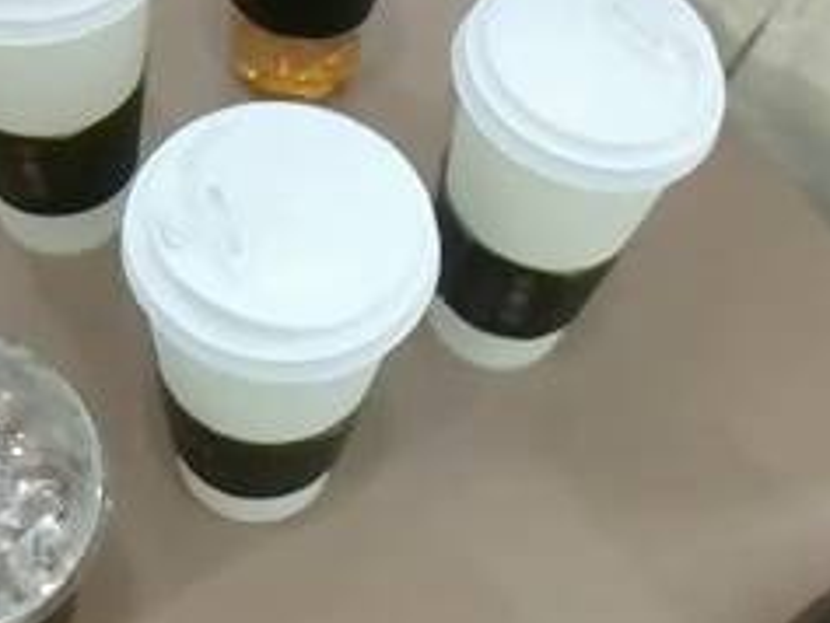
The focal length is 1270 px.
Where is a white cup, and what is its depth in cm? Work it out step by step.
Pixel: (278, 239)
Opposite edges: (124, 224), (376, 368)
Apparent size = √((376 - 124)² + (368 - 224)²) = 290 px
True size ≈ 8.1 cm
Depth = focal length · true size / apparent size = 1270 · 8.1 / 290 = 35.5 cm
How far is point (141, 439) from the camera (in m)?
0.493
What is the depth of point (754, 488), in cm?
51.6
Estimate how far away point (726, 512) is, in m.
0.510
